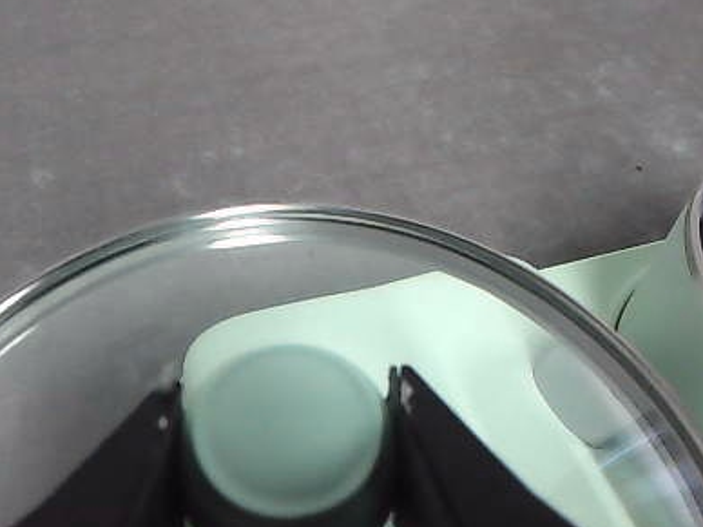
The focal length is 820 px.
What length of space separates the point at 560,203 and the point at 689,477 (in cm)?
37.0

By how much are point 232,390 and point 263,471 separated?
0.013 metres

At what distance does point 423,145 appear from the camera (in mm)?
529

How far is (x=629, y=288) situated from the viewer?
0.407m

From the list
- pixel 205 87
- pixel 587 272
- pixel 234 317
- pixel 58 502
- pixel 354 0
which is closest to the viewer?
pixel 58 502

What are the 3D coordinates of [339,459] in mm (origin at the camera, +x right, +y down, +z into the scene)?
(-2, 25, 110)

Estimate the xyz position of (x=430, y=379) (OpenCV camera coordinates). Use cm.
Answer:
(1.6, 2.4, 17.8)

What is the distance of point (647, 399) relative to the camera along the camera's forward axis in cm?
16.7

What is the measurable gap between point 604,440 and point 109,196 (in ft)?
1.207

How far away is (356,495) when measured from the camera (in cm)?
10.7

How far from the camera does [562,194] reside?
1.706 ft

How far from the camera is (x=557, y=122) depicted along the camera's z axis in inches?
21.96

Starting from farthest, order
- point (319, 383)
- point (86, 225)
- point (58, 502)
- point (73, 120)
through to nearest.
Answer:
point (73, 120), point (86, 225), point (319, 383), point (58, 502)

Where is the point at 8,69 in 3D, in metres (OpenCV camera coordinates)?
(-0.227, -0.128, 0.524)

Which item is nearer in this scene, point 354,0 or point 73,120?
point 73,120

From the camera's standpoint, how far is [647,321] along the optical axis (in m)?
0.357

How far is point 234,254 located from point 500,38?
1.534ft

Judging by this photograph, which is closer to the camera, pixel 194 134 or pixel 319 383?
pixel 319 383

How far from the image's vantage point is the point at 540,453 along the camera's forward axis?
167 mm

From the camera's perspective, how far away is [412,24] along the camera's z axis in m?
0.604

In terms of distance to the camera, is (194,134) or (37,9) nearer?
(194,134)

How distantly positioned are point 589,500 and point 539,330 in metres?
0.035
